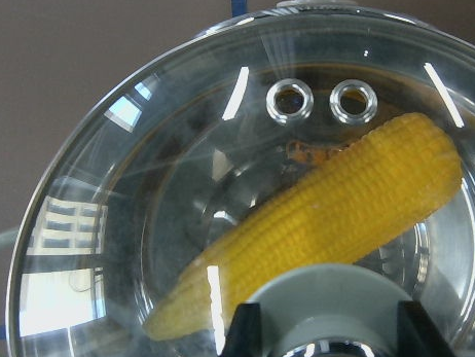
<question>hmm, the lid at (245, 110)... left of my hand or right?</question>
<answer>Left.</answer>
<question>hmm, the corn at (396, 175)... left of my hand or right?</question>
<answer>Right.</answer>
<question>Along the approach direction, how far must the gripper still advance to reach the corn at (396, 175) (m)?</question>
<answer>0.065 meters.</answer>
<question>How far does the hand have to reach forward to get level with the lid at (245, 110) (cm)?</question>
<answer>8.2 centimeters.</answer>
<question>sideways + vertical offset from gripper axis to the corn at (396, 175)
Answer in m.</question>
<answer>0.036 meters right, 0.042 meters up.</answer>
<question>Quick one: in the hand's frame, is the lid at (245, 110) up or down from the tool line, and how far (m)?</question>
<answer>0.072 meters up.</answer>
